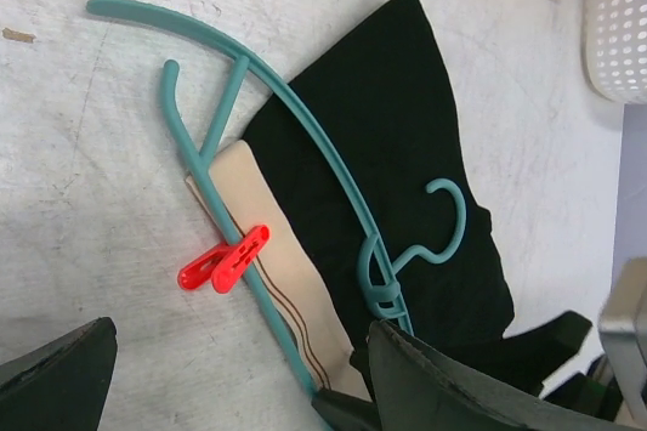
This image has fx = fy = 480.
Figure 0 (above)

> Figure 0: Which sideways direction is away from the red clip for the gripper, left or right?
right
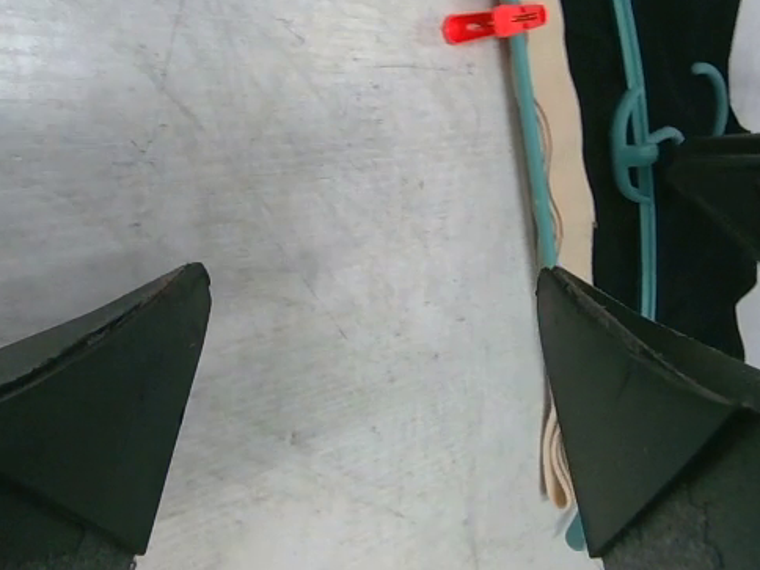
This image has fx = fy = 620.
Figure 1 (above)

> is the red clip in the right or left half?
right
